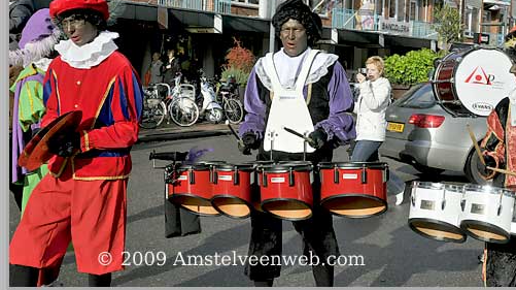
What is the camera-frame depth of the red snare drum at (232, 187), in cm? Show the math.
Edge pixels: (232, 163), (232, 218)
Physical span across the view ~ 28.6 cm
Apparent span = 218 - 163 = 55 px
Focal length ~ 690 px
Distance = focal length * physical span / apparent span = 690 * 28.6 / 55 = 358.8 cm
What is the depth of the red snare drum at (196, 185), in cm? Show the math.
Edge pixels: (165, 168), (219, 213)
Physical span across the view ~ 37.7 cm
Apparent span = sqrt((219 - 165)**2 + (213 - 168)**2) = 70 px
Distance = focal length * physical span / apparent span = 690 * 37.7 / 70 = 371.6 cm
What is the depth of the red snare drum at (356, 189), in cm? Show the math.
Edge pixels: (319, 189), (387, 190)
Physical span across the view ~ 35.6 cm
Apparent span = sqrt((387 - 319)**2 + (190 - 189)**2) = 68 px
Distance = focal length * physical span / apparent span = 690 * 35.6 / 68 = 361.2 cm
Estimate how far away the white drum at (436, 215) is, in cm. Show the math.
Edge pixels: (440, 182), (440, 240)
Physical span across the view ~ 27.5 cm
Apparent span = 240 - 182 = 58 px
Distance = focal length * physical span / apparent span = 690 * 27.5 / 58 = 327.2 cm
